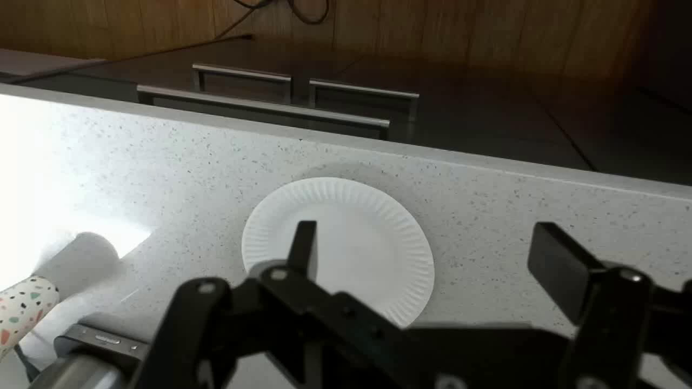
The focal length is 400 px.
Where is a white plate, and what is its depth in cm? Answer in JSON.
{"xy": [373, 247], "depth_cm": 44.6}
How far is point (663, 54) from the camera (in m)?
0.867
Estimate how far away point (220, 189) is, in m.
0.461
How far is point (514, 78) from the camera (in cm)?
99.5
